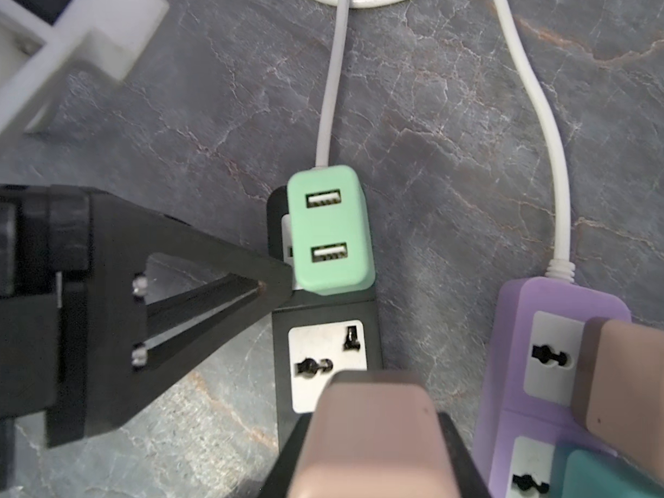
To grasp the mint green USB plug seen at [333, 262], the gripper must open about 1.1in.
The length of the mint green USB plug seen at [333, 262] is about 1.6in.
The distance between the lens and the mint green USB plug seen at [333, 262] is 4.9in.
